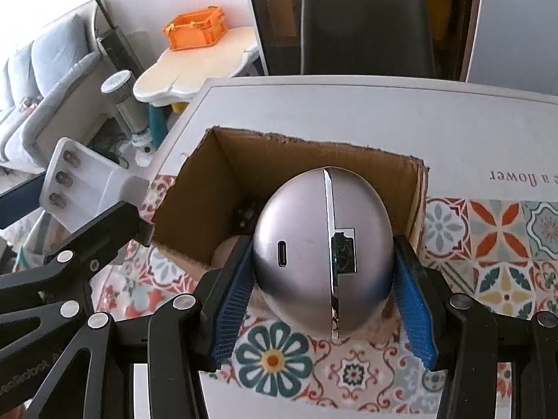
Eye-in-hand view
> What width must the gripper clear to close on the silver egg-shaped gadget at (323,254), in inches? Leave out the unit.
1.9
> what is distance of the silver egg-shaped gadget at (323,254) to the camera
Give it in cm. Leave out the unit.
9.7
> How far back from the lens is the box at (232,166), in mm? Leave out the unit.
369
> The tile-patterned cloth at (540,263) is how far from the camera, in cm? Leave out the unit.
32.4
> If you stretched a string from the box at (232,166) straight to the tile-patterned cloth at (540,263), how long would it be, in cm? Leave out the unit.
42.8
